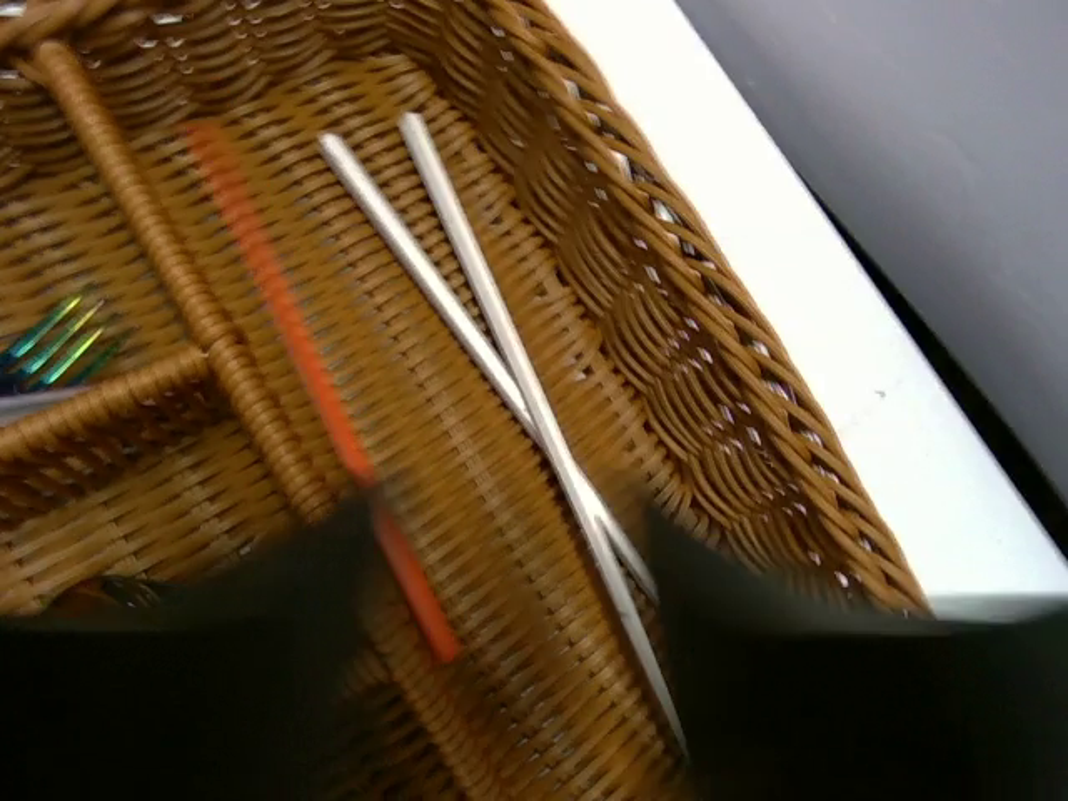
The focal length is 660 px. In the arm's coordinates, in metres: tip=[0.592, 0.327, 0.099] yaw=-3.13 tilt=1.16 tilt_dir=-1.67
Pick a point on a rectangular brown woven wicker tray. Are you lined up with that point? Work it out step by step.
Rectangular brown woven wicker tray: at (701, 334)
Spot straight below the gripper: (463, 512)
Error right in the image ≈ 0.062 m
Error up in the image ≈ 0.050 m
Image right, in the arm's axes = (cos(yaw), sin(yaw)) = (cos(-3.13), sin(-3.13)) = (-1.000, -0.012)
Image up, in the arm's axes = (-sin(yaw), cos(yaw)) = (0.012, -1.000)
Move = error right × image right + error up × image up = 0.062 × (-1.000, -0.012) + 0.050 × (0.012, -1.000) = (-0.061, -0.051) m
Goal = tip + move = (0.592, 0.327) + (-0.061, -0.051) = (0.531, 0.276) m
Length of the move = √((-0.061)² + (-0.051)²) = 0.080 m
Lined up (within 0.02 m)? 0.080 ≥ 0.02, so no
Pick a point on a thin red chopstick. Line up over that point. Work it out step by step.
Thin red chopstick: at (301, 351)
Spot straight below the gripper: (463, 512)
Error right in the image ≈ -0.054 m
Error up in the image ≈ 0.050 m
Image right, in the arm's axes = (cos(yaw), sin(yaw)) = (cos(-3.13), sin(-3.13)) = (-1.000, -0.012)
Image up, in the arm's axes = (-sin(yaw), cos(yaw)) = (0.012, -1.000)
Move = error right × image right + error up × image up = -0.054 × (-1.000, -0.012) + 0.050 × (0.012, -1.000) = (0.055, -0.049) m
Goal = tip + move = (0.592, 0.327) + (0.055, -0.049) = (0.647, 0.278) m
Length of the move = √(0.055² + (-0.049)²) = 0.074 m
Already lined up (within 0.02 m)? 0.074 ≥ 0.02, so no
